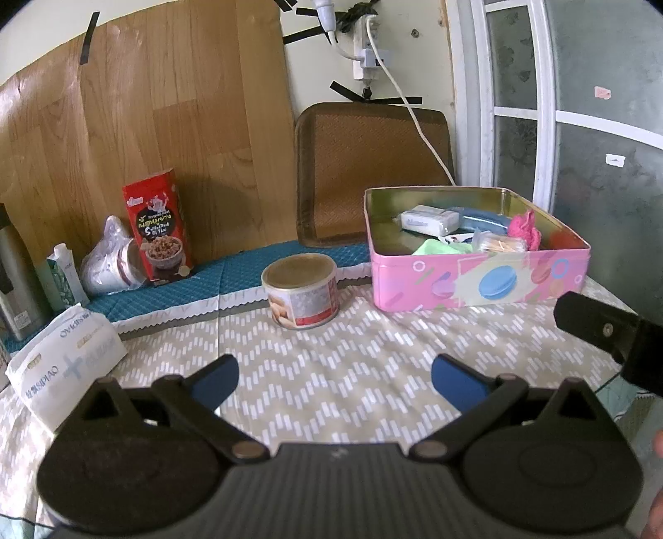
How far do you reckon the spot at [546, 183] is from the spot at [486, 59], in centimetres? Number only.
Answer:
34.3
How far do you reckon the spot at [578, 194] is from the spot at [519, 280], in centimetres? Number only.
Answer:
30.2
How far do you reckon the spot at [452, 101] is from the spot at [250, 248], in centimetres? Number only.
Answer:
60.4
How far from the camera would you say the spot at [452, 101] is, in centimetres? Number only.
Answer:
63.3
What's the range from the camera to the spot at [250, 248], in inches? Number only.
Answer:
24.3
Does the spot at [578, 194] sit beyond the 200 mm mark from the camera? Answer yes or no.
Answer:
Yes.
